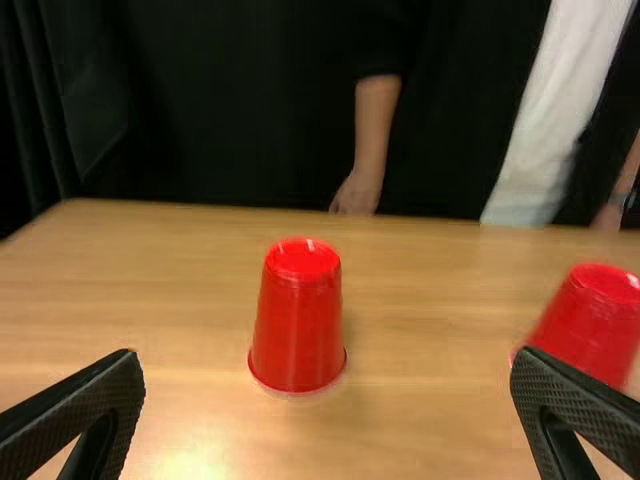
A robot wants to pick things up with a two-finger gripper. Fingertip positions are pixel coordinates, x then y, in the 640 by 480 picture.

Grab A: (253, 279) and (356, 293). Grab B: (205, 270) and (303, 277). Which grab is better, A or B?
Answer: A

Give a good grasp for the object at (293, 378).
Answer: [[246, 292], [354, 298]]

